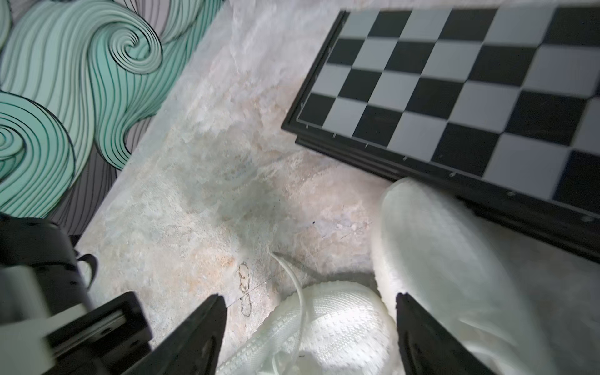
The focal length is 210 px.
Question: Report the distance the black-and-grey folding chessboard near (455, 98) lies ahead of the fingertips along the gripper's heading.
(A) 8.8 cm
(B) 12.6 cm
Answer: B

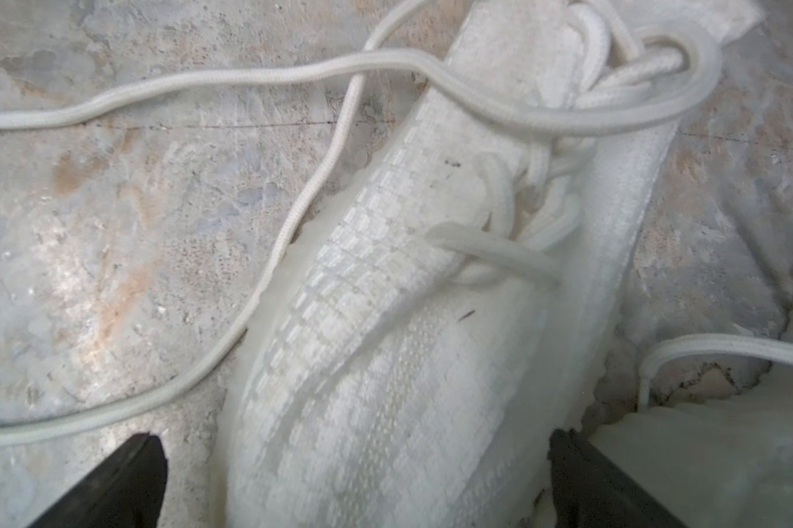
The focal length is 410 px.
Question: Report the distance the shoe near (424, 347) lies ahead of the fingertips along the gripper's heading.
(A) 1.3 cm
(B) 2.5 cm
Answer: A

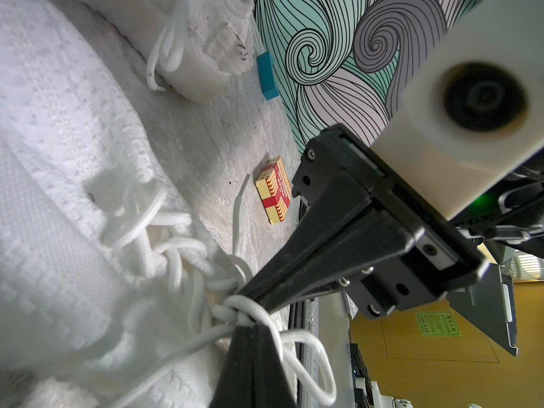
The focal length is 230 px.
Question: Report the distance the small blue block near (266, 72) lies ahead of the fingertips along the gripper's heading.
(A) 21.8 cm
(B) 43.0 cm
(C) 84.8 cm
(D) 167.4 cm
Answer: B

